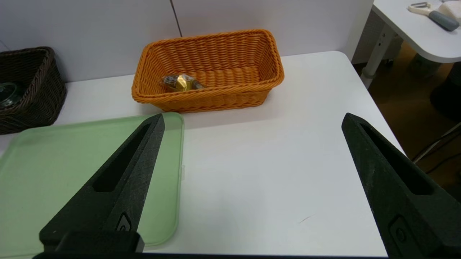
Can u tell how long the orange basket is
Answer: 294 mm
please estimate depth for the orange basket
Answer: 566 mm
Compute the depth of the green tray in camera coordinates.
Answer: 475 mm
